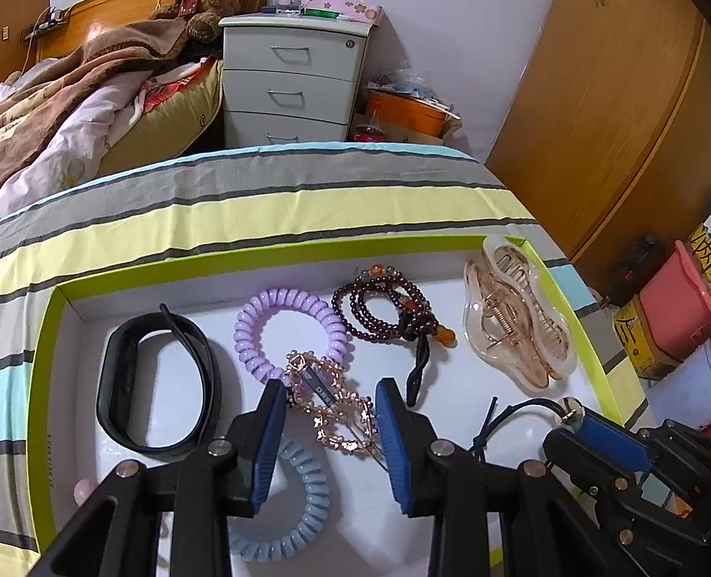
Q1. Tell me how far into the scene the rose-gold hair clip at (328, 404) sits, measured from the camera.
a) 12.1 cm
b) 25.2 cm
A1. a) 12.1 cm

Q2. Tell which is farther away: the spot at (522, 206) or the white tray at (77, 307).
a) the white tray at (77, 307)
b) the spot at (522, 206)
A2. b) the spot at (522, 206)

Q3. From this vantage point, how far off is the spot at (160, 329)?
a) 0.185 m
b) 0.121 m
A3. b) 0.121 m

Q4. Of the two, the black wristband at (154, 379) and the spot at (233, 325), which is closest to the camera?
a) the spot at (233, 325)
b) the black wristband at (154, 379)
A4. b) the black wristband at (154, 379)

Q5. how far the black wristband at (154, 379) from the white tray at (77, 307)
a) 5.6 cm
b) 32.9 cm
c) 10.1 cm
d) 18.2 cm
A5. a) 5.6 cm

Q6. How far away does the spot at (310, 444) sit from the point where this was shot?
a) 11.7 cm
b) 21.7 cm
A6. a) 11.7 cm

